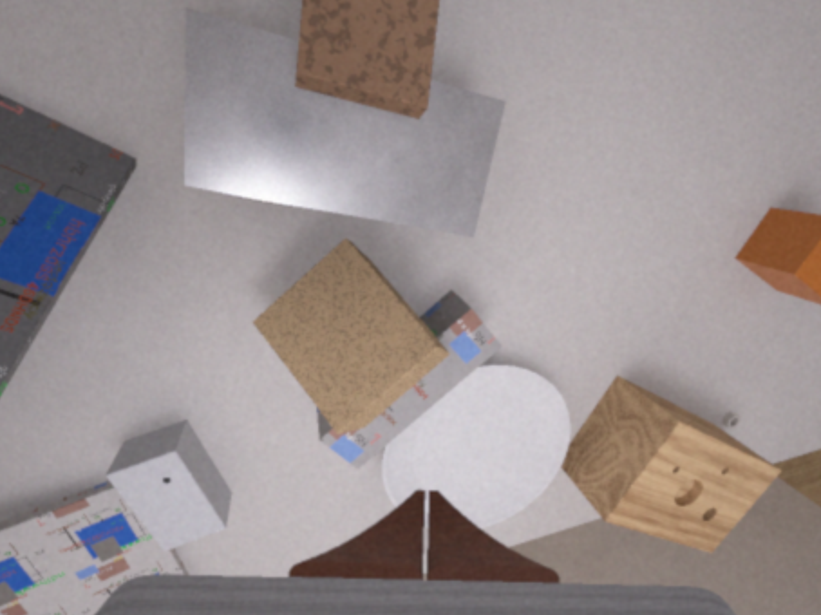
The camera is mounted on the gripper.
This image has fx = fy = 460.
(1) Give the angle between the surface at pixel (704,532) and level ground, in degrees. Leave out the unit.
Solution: 0
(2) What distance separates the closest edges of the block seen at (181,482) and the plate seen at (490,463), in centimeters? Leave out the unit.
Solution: 10.1
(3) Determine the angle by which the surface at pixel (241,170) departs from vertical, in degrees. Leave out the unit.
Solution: 90
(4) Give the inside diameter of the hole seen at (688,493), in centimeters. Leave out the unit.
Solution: 2.4
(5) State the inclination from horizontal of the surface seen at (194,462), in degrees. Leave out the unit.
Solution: 89
